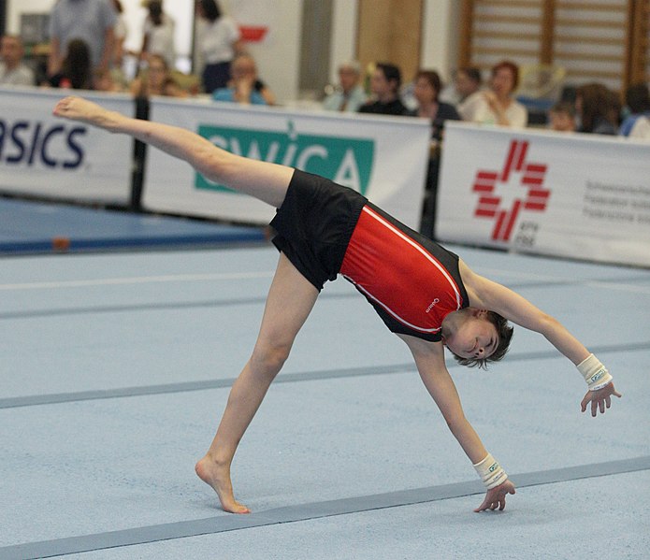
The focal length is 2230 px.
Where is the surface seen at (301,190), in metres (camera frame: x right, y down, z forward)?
(-0.06, -0.24, 5.99)

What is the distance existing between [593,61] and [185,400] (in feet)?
63.0

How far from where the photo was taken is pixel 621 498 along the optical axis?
631 cm

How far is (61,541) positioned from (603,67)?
22.0 metres

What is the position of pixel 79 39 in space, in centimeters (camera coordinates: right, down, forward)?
(-213, -208, 1926)

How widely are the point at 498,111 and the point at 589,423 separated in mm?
9632

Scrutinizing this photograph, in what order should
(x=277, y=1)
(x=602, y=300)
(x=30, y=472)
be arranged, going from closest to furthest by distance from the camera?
1. (x=30, y=472)
2. (x=602, y=300)
3. (x=277, y=1)

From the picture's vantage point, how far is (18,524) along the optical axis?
18.0 ft

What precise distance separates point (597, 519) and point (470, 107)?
42.1ft

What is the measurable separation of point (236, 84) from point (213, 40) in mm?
2479

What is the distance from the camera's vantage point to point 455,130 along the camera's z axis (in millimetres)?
15750

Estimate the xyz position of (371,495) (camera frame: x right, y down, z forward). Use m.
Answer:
(0.13, 0.61, 6.28)

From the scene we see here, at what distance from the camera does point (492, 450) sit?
721cm

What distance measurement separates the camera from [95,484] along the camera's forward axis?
6214 mm

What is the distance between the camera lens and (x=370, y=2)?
2779 cm

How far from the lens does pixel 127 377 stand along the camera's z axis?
342 inches

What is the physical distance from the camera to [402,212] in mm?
16116

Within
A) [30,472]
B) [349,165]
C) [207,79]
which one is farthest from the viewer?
[207,79]

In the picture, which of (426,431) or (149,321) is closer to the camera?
(426,431)

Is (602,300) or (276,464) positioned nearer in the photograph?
(276,464)

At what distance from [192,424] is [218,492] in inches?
61.1

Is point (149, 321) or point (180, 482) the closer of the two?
point (180, 482)

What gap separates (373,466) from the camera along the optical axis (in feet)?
22.4
